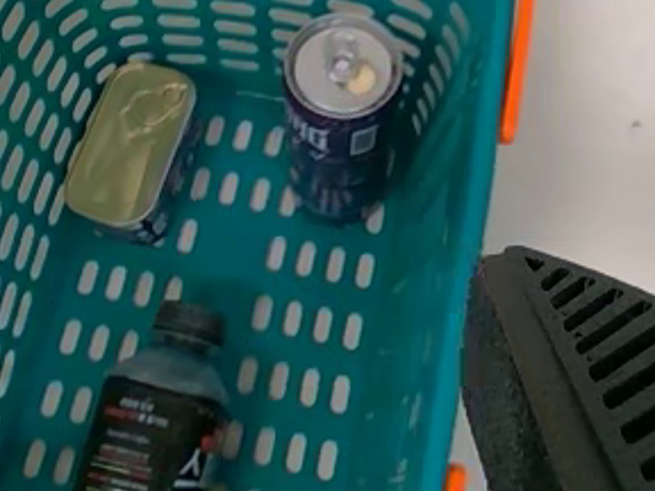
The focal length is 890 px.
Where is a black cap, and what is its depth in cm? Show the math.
Location: (185, 319)
Opposite edges: (158, 313), (224, 330)
Size in the image = √((224 − 158)² + (330 − 313)²) = 68 px
Real size ≈ 3.7 cm
Depth = focal length × real size ÷ size in the image = 890 × 3.7 ÷ 68 = 48.4 cm
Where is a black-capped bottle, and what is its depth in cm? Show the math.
Location: (155, 433)
Opposite edges: (84, 449), (205, 481)
Size in the image = √((205 − 84)² + (481 − 449)²) = 125 px
Real size ≈ 6.2 cm
Depth = focal length × real size ÷ size in the image = 890 × 6.2 ÷ 125 = 44.1 cm
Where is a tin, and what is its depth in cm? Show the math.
Location: (342, 62)
Opposite edges: (289, 119), (392, 119)
Size in the image = 392 − 289 = 103 px
Real size ≈ 4.8 cm
Depth = focal length × real size ÷ size in the image = 890 × 4.8 ÷ 103 = 41.5 cm
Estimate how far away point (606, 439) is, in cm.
8.3
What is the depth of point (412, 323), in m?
0.386
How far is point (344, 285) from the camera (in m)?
0.529
